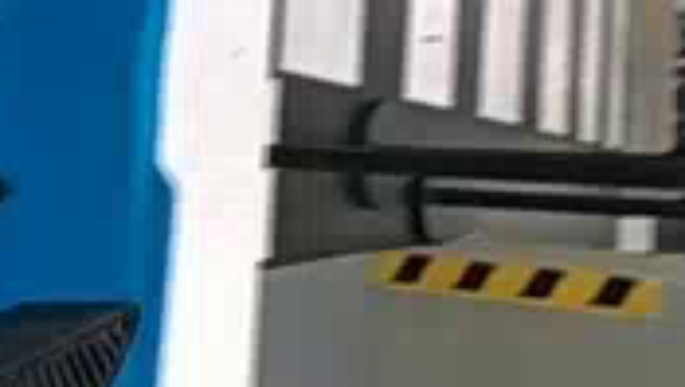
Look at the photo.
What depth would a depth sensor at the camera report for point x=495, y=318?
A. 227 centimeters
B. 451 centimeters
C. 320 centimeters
A. 227 centimeters
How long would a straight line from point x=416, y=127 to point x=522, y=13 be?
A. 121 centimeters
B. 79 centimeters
A. 121 centimeters
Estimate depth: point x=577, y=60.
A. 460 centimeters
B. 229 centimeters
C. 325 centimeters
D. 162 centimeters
A. 460 centimeters
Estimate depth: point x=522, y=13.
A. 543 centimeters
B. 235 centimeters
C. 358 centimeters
C. 358 centimeters
